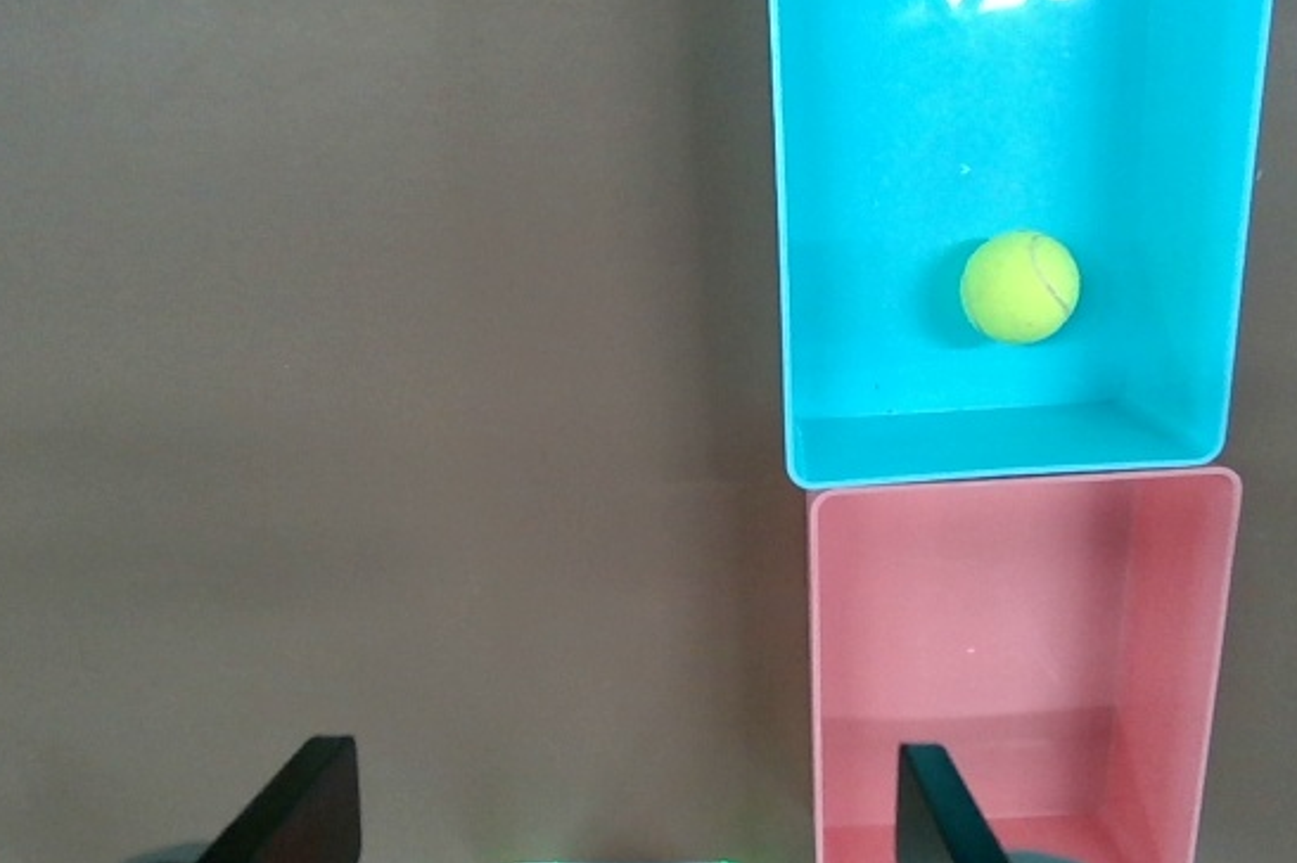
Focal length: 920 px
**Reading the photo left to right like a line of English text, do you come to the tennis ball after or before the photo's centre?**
after

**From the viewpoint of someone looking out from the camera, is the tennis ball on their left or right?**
right

